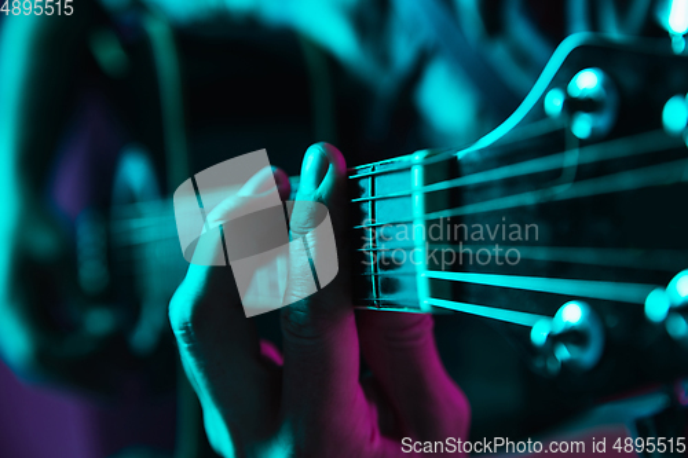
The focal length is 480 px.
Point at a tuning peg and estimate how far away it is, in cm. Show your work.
Position in the image: (585, 103)
Edge pixels: (545, 105), (618, 103)
Apparent size = √((618 − 545)² + (105 − 103)²) = 73 px
Real size ≈ 1.8 cm
Depth = focal length × real size ÷ apparent size = 480 × 1.8 ÷ 73 = 11.8 cm
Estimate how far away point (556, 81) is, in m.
0.124
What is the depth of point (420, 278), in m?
0.154
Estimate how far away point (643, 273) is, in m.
0.114
